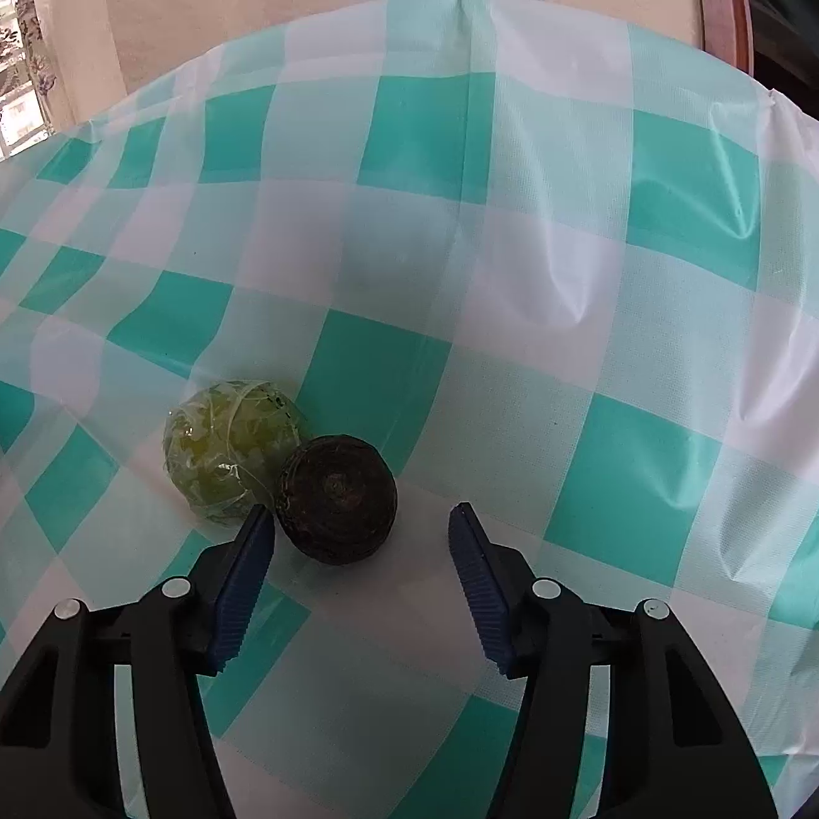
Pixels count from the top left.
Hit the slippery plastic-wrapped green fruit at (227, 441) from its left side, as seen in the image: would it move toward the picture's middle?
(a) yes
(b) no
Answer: a
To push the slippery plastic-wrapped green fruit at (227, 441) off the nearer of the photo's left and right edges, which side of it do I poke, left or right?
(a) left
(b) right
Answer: b
